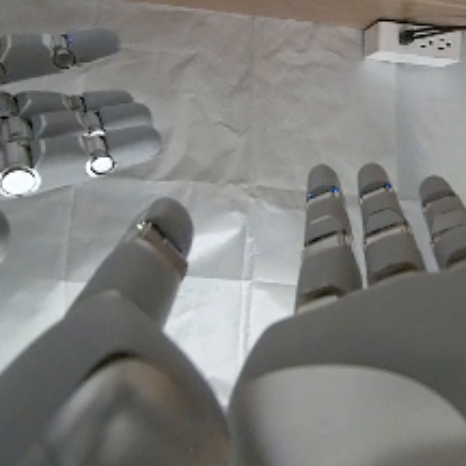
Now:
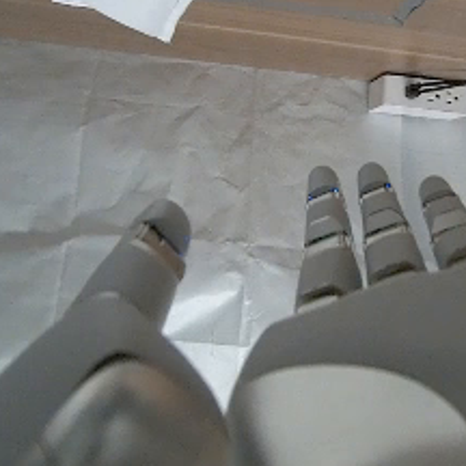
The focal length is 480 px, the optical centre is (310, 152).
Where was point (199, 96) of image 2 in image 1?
[198, 43]
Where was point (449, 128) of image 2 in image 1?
[442, 74]
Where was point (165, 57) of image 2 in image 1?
[163, 4]
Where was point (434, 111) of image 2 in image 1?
[427, 57]
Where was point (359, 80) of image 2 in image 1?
[353, 27]
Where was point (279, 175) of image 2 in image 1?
[277, 120]
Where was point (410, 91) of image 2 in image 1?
[404, 37]
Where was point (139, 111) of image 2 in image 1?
[139, 57]
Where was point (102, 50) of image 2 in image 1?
out of view
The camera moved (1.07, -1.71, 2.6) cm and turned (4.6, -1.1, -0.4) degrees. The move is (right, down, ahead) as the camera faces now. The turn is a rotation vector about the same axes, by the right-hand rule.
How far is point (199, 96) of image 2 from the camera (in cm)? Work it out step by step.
Same point in image 1: (198, 43)
Lens distortion: small, but non-square pixels can throw off triangulation
Estimated depth ≈ 69.6 cm
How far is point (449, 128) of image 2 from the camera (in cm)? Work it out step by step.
Same point in image 1: (442, 74)
Lens distortion: small, but non-square pixels can throw off triangulation
Estimated depth ≈ 77.7 cm
